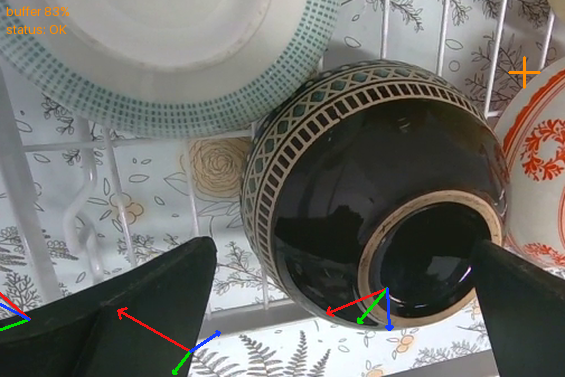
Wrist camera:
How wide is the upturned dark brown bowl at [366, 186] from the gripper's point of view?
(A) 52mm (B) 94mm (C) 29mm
(B) 94mm
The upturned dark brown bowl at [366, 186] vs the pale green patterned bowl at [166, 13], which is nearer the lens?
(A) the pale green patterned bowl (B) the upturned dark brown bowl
(A) the pale green patterned bowl
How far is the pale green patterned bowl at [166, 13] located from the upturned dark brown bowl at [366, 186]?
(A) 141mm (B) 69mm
(B) 69mm
